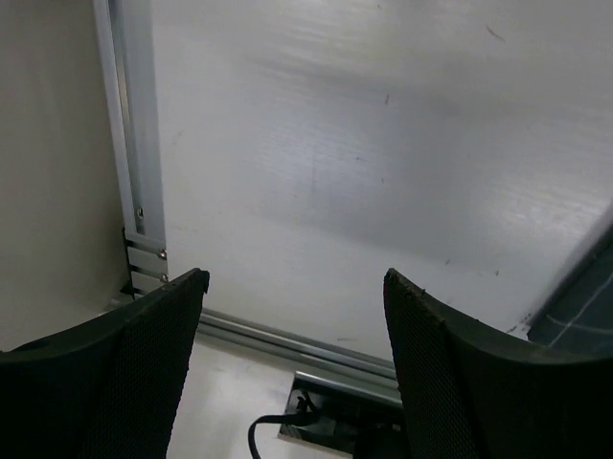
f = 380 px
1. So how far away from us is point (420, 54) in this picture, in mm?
183 mm
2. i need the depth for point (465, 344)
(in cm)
7.6 cm
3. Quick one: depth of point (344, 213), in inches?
9.6 in
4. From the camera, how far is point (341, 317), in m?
0.297 m
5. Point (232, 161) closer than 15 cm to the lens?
no
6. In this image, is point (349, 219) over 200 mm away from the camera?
yes
